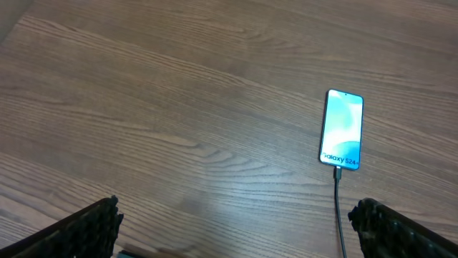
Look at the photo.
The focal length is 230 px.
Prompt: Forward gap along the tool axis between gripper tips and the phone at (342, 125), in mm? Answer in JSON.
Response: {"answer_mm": 345}

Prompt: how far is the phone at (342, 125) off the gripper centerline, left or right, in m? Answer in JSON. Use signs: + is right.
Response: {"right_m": 0.22}

